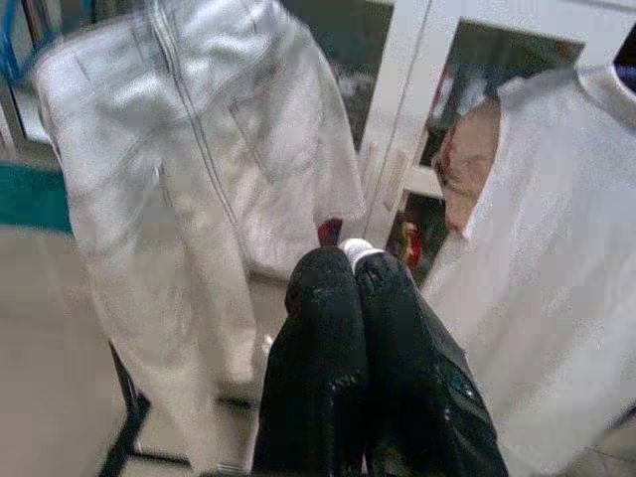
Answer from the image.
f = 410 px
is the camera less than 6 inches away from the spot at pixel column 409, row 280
Yes

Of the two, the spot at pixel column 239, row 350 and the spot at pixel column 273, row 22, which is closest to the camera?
spot at pixel column 273, row 22

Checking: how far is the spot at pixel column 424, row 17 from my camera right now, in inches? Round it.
32

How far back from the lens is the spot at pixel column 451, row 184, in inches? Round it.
23

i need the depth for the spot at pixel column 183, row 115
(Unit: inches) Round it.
15

